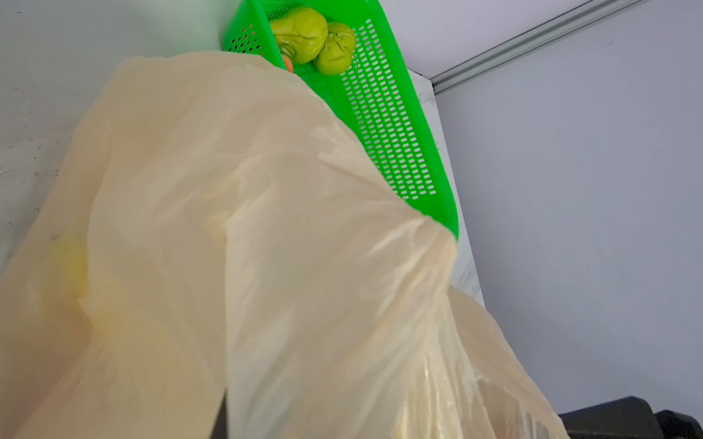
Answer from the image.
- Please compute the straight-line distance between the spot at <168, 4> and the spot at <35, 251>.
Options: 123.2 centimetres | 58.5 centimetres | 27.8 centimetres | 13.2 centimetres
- 27.8 centimetres
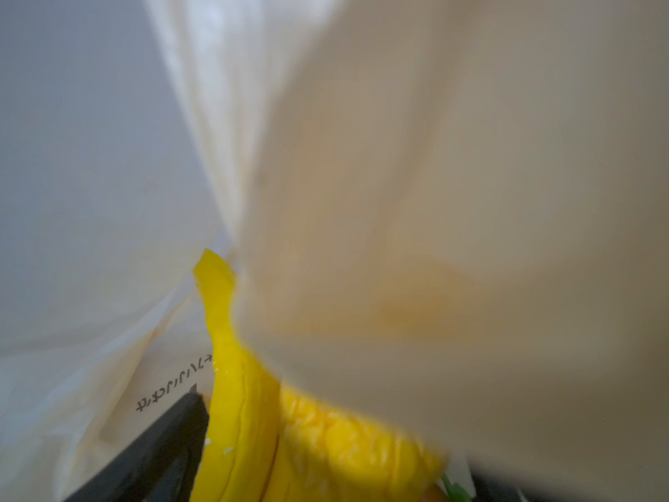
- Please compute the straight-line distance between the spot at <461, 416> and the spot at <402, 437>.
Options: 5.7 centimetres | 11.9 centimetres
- 11.9 centimetres
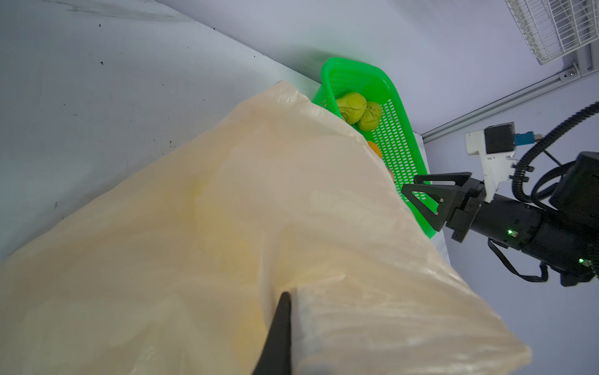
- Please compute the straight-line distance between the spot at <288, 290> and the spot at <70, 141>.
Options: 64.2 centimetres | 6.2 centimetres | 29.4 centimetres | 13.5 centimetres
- 29.4 centimetres
